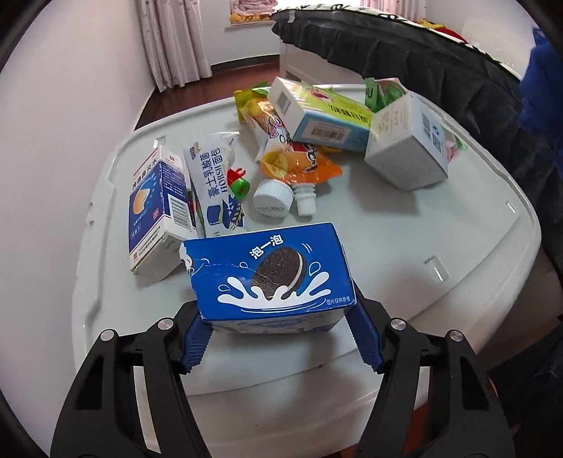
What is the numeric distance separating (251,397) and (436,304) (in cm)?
15.0

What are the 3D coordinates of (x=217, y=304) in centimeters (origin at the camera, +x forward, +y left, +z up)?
(8.7, 2.8, -3.3)

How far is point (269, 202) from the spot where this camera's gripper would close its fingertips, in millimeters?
68

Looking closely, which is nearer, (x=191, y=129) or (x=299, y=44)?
(x=191, y=129)

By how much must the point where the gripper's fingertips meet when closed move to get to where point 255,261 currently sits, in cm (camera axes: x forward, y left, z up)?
(-3.0, 1.3, 2.0)

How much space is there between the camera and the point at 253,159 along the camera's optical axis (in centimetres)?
22.3

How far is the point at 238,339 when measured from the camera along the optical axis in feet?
0.415

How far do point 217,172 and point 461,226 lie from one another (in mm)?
236

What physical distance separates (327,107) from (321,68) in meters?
0.879

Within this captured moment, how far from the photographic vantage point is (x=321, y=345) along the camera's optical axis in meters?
0.123

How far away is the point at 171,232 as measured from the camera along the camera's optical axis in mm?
121

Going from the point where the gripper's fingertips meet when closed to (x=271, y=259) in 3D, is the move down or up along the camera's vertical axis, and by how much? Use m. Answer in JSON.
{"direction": "up", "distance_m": 0.021}

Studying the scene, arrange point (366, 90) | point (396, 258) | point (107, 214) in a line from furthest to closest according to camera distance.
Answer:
1. point (366, 90)
2. point (107, 214)
3. point (396, 258)

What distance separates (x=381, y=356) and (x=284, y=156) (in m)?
0.159

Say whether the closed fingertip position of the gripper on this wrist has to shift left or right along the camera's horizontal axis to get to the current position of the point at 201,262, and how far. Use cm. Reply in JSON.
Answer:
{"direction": "left", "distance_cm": 4.0}

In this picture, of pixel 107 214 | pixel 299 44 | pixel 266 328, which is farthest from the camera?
pixel 299 44

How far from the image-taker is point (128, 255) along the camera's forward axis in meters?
0.160

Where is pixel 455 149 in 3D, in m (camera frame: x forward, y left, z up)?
(0.180, -0.199, 0.093)

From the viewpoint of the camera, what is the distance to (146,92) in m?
1.046

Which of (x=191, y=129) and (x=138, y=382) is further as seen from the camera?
(x=191, y=129)

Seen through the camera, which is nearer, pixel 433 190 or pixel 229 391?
pixel 229 391

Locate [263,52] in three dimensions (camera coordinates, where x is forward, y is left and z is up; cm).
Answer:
(147.9, 18.1, 160.5)

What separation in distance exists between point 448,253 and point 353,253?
0.097 metres

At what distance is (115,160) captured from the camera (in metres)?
0.238

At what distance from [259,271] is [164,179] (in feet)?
0.359

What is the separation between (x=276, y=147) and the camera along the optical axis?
0.574 ft

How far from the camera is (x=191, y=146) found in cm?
15.2
